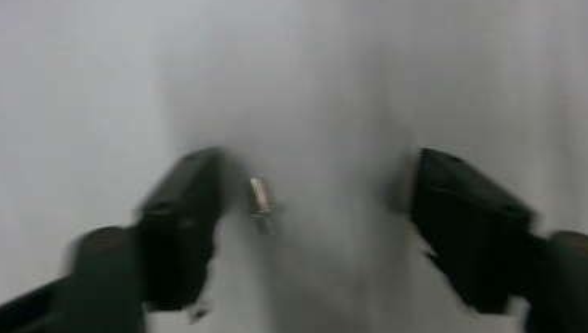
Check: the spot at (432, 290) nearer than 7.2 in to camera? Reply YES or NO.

YES

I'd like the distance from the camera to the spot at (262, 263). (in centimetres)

11.3 cm

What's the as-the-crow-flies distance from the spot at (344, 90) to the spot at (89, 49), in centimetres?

7.5 cm

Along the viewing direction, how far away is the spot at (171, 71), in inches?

3.9 in

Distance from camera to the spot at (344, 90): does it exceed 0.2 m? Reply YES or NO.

NO

